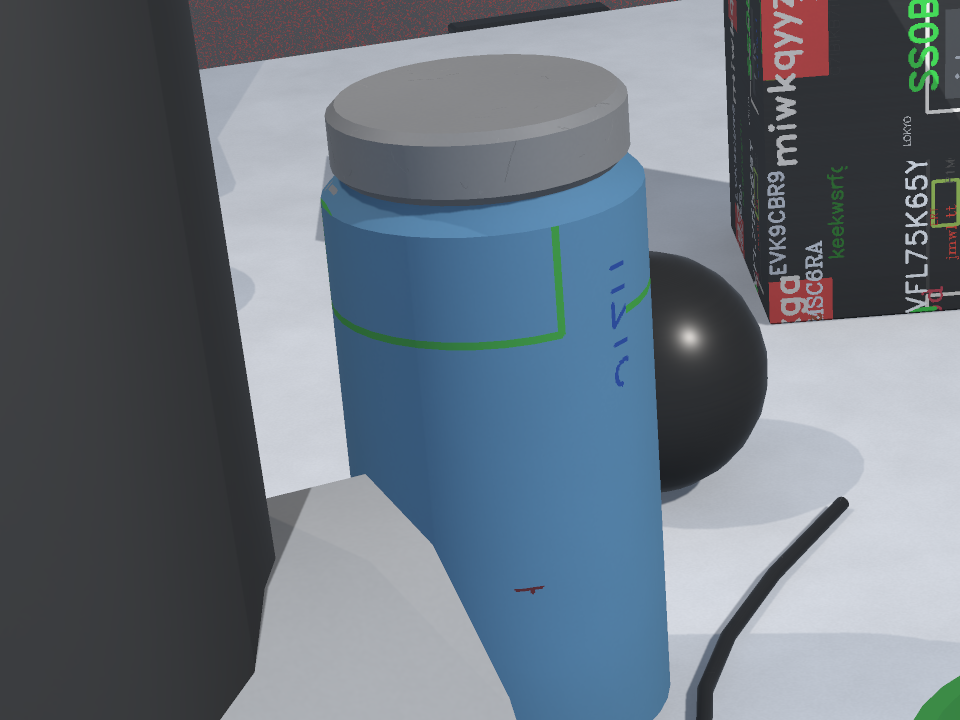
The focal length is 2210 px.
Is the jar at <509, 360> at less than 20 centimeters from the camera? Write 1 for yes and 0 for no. 0
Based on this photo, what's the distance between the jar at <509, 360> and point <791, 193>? Somewhere around 28.3 centimeters.
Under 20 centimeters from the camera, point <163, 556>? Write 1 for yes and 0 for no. 0
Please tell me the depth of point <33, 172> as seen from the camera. It's 21.9 centimeters away.
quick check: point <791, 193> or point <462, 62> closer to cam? Going with point <462, 62>.
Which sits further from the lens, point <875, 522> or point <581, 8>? point <581, 8>
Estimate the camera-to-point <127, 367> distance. Around 23.1 centimeters.
